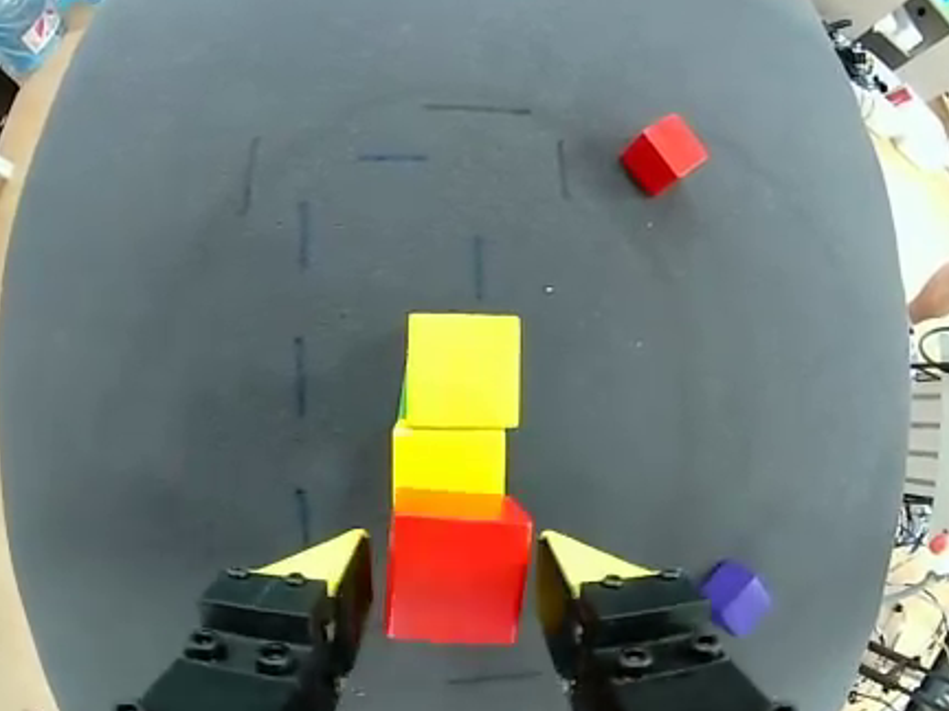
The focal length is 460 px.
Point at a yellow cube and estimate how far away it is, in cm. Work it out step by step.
Position in the image: (462, 354)
Opposite edges: (407, 371), (519, 371)
Span in the image = 519 - 407 = 112 px
Physical span ~ 3.0 cm
Distance = focal length * physical span / span in the image = 460 * 3.0 / 112 = 12.3 cm
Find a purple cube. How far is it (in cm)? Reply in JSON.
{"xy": [734, 593], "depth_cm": 19.2}
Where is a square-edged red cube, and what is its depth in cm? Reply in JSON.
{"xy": [462, 549], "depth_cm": 9.4}
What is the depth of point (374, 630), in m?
0.200
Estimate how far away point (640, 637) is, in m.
0.064
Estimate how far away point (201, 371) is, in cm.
20.0
